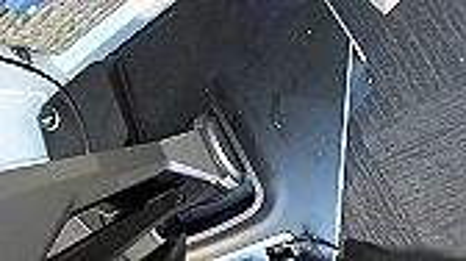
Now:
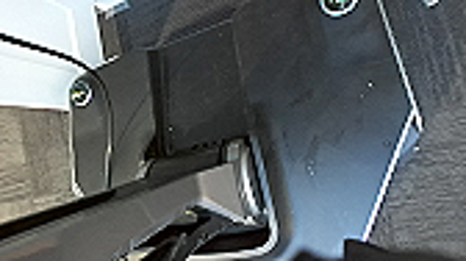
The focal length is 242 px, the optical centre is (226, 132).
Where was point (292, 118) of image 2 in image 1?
[249, 82]
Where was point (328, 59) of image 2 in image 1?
[267, 20]
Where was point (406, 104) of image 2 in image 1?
[343, 38]
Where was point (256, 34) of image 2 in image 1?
[199, 17]
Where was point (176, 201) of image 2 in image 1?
[140, 162]
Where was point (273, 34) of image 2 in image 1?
[213, 13]
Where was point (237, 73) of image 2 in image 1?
[191, 58]
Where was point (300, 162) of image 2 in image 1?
[266, 119]
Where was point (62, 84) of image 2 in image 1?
[29, 114]
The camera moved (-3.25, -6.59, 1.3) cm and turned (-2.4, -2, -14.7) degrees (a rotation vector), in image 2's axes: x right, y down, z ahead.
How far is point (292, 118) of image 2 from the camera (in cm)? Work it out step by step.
Same point in image 1: (249, 82)
Lens distortion: small
Corrected for the turn = (249, 82) rotated by (2.4, 2, 14.7) degrees = (271, 80)
Disparity in y = 80 − 118 = -38 px
Pixels from centre = 80 − 132 = -52 px
Depth = (focal length × move down − pixels from centre × move ahead) / disparity = (242 × (-6.59) − (-52) × 1.3) / (-38) = (-1594.78 − (-67.6)) / (-38) = -1527.18 / (-38) = 40.2 cm
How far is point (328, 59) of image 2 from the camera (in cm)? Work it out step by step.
Same point in image 1: (267, 20)
Lens distortion: small
Corrected for the turn = (267, 20) rotated by (2.4, 2, 14.7) degrees = (306, 22)
Disparity in y = 22 − 59 = -37 px
Pixels from centre = 22 − 132 = -110 px
Depth = (focal length × move down − pixels from centre × move ahead) / disparity = (242 × (-6.59) − (-110) × 1.3) / (-37) = (-1594.78 − (-143)) / (-37) = -1451.78 / (-37) = 39.2 cm
